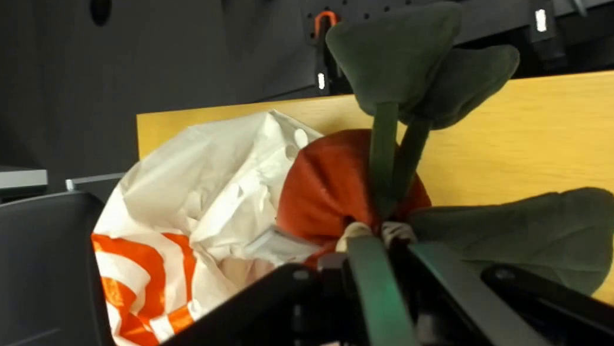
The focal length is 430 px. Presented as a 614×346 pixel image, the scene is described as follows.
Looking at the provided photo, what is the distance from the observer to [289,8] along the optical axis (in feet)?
1.93

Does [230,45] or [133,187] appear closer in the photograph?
[133,187]

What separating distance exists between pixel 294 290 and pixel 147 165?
0.36 m

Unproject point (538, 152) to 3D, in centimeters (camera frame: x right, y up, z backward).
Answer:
(19.3, 1.7, -37.0)

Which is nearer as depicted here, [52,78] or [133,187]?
[133,187]

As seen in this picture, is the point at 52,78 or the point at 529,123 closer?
the point at 529,123

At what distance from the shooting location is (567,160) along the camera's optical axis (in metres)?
0.36

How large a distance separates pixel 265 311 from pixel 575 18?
1.560 ft

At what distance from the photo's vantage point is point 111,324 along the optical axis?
0.41m

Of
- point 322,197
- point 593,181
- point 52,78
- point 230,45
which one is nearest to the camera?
point 322,197

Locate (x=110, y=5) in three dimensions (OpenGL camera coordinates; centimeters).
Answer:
(-86.7, 73.8, -191.2)

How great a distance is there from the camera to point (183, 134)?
1.446ft

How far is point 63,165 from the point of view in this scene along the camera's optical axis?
2.25 m

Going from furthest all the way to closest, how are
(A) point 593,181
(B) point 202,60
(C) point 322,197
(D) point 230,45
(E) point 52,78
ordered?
(E) point 52,78, (B) point 202,60, (D) point 230,45, (A) point 593,181, (C) point 322,197

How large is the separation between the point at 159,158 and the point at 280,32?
271mm

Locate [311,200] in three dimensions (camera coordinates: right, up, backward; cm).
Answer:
(0.1, -1.1, -16.9)

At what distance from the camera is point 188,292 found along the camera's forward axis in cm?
41.3

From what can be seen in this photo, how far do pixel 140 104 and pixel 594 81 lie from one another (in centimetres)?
179.4

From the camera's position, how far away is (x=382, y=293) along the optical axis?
0.335 ft

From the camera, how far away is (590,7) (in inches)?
16.83

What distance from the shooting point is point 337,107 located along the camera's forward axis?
47.1cm

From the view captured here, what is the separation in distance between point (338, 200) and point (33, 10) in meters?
2.71

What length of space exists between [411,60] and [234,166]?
31.5 centimetres
